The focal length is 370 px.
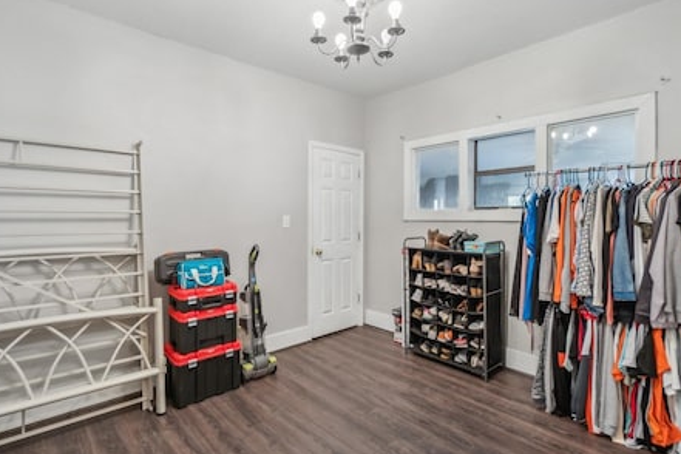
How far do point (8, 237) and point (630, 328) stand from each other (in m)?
3.77

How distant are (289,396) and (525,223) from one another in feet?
6.92

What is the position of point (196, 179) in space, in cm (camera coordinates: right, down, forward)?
(-123, -40, 307)

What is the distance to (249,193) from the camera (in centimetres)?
343

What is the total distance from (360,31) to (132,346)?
8.66ft

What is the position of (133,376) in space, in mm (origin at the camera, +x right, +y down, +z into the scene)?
(-1295, 926, 2251)

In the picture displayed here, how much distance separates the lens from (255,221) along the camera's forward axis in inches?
137

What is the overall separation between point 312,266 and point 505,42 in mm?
2678

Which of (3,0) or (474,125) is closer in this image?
(3,0)

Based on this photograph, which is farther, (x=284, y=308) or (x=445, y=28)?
(x=284, y=308)

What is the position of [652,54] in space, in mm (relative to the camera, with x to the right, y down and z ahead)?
(2077, -1154, 2549)

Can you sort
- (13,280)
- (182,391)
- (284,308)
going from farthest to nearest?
(284,308) > (182,391) > (13,280)

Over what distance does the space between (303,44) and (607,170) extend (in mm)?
2471

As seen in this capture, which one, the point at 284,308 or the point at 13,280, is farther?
the point at 284,308

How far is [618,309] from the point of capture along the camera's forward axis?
2275 millimetres

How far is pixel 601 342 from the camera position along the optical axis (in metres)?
2.35

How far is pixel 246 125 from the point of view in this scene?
3.40m

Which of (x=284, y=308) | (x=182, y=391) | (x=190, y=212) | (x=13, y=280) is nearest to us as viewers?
(x=13, y=280)

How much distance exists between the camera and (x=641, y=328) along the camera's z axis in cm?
216

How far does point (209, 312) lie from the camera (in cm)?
264

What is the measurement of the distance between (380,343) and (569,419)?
1.74 m

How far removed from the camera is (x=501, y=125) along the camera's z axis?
3307 mm

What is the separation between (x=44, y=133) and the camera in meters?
2.34
